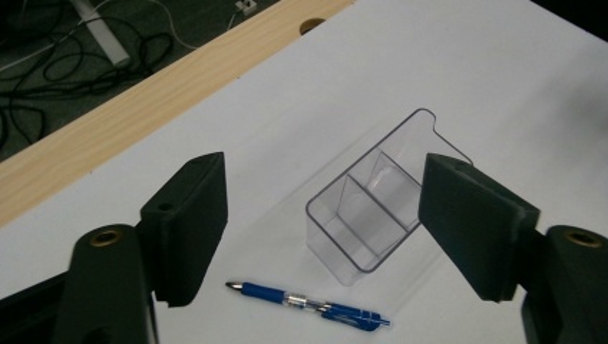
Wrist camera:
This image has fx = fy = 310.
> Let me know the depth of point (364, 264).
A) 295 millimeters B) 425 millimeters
A
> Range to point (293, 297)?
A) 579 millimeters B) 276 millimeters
B
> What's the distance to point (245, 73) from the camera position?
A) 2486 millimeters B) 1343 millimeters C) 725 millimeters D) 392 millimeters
D
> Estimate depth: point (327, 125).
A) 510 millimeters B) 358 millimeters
B
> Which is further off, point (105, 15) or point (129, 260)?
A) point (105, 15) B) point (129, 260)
A
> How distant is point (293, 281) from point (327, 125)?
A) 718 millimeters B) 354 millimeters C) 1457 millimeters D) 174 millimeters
D
